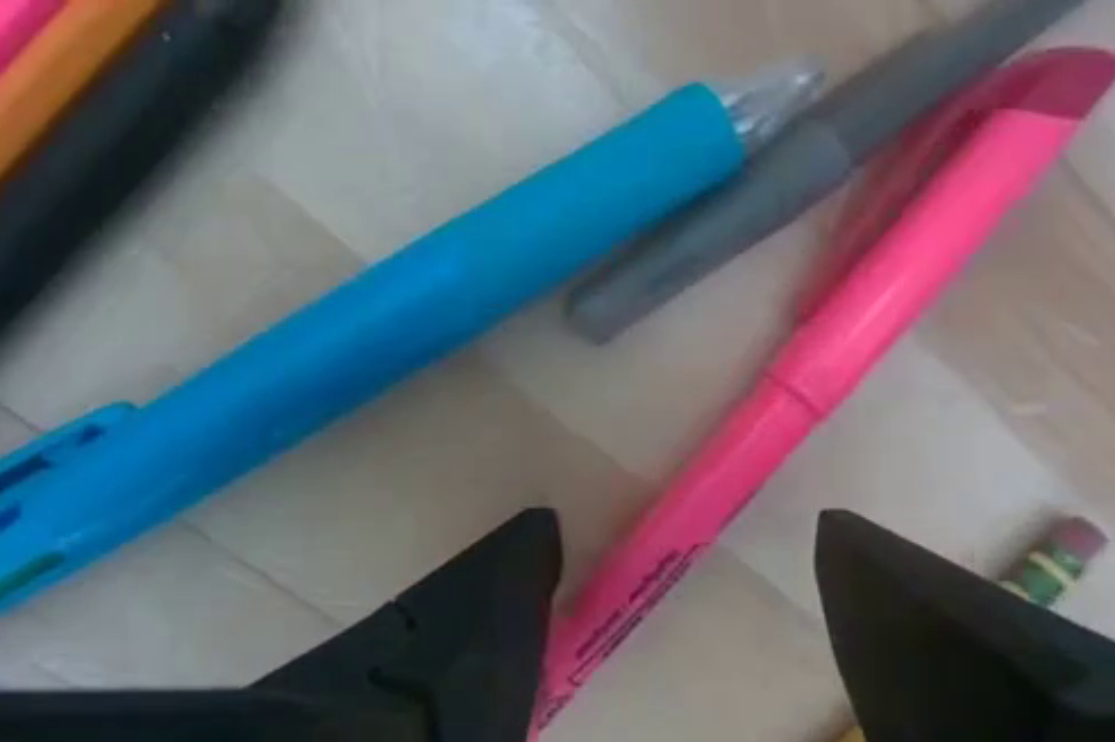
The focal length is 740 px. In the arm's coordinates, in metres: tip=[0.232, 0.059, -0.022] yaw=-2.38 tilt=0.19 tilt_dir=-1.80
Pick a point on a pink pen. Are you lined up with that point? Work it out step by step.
Pink pen: at (998, 137)
Spot straight below the gripper: (683, 539)
Gap right in the picture: about 0.037 m
Gap up in the picture: about 0.056 m
Picture right, in the arm's axes = (cos(yaw), sin(yaw)) = (cos(-2.38), sin(-2.38)) = (-0.724, -0.690)
Picture up, in the arm's axes = (-sin(yaw), cos(yaw)) = (0.690, -0.724)
Move = gap right * picture right + gap up * picture up = 0.037 * (-0.724, -0.690) + 0.056 * (0.690, -0.724) = (0.012, -0.066) m
New position = tip + move = (0.232, 0.059) + (0.012, -0.066) = (0.244, -0.007) m
Distance to move = sqrt(0.012^2 + (-0.066)^2) = 0.067 m
Lined up (within 0.02 m)? 0.067 >= 0.02, so no
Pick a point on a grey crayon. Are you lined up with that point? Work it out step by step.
Grey crayon: at (816, 157)
Spot straight below the gripper: (683, 539)
Gap right in the picture: about 0.014 m
Gap up in the picture: about 0.053 m
Picture right, in the arm's axes = (cos(yaw), sin(yaw)) = (cos(-2.38), sin(-2.38)) = (-0.724, -0.690)
Picture up, in the arm's axes = (-sin(yaw), cos(yaw)) = (0.690, -0.724)
Move = gap right * picture right + gap up * picture up = 0.014 * (-0.724, -0.690) + 0.053 * (0.690, -0.724) = (0.026, -0.048) m
New position = tip + move = (0.232, 0.059) + (0.026, -0.048) = (0.258, 0.011) m
Distance to move = sqrt(0.026^2 + (-0.048)^2) = 0.055 m
Lined up (within 0.02 m)? 0.055 >= 0.02, so no
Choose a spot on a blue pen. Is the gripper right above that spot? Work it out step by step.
Blue pen: at (17, 525)
Spot straight below the gripper: (683, 539)
Gap right in the picture: about -0.079 m
Gap up in the picture: about 0.013 m
Picture right, in the arm's axes = (cos(yaw), sin(yaw)) = (cos(-2.38), sin(-2.38)) = (-0.724, -0.690)
Picture up, in the arm's axes = (-sin(yaw), cos(yaw)) = (0.690, -0.724)
Move = gap right * picture right + gap up * picture up = -0.079 * (-0.724, -0.690) + 0.013 * (0.690, -0.724) = (0.066, 0.045) m
New position = tip + move = (0.232, 0.059) + (0.066, 0.045) = (0.298, 0.104) m
Distance to move = sqrt(0.066^2 + 0.045^2) = 0.080 m
Lined up (within 0.02 m)? 0.080 >= 0.02, so no
